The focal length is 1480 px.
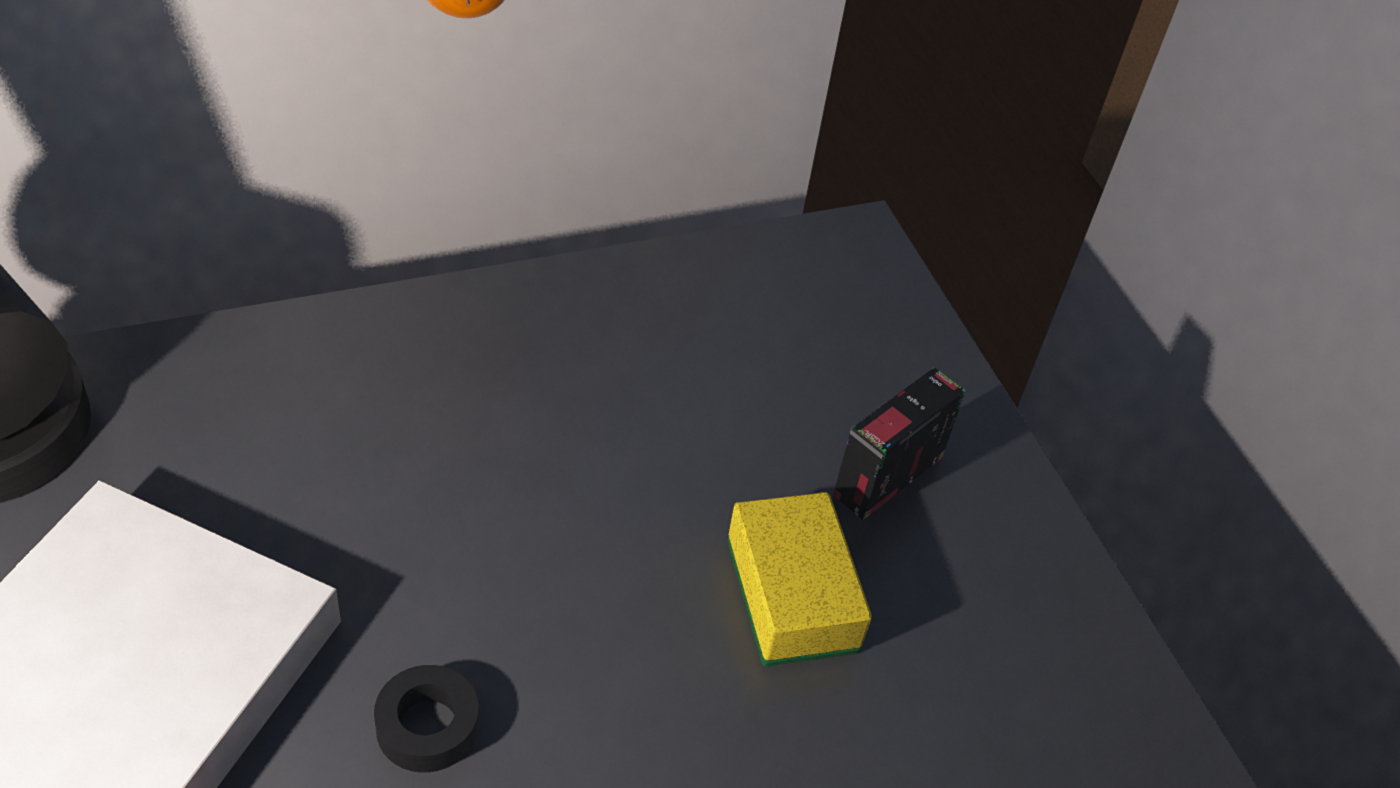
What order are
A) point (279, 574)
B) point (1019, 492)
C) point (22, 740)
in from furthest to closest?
point (1019, 492)
point (279, 574)
point (22, 740)

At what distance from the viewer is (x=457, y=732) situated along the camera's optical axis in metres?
0.812

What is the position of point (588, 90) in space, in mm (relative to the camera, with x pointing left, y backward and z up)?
(89, -1182, 243)

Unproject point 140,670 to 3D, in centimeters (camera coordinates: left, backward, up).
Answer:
(30.2, -79.9, -14.9)

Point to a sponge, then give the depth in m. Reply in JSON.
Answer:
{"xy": [797, 579], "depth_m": 0.877}

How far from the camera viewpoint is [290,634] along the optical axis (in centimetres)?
82.3

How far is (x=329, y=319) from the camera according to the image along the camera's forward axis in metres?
1.032

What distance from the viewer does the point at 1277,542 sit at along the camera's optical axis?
45.45 inches

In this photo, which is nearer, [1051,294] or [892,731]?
[892,731]

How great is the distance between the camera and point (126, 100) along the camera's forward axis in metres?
1.047

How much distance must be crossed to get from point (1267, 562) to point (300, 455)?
746 mm

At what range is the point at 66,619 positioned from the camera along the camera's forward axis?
2.672ft

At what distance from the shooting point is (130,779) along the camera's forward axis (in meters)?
0.757

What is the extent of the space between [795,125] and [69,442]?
25.90 inches

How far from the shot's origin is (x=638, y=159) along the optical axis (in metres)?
1.255

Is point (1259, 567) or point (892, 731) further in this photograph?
point (1259, 567)

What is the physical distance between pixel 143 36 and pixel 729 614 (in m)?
0.563

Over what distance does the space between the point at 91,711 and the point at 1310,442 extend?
0.847 meters
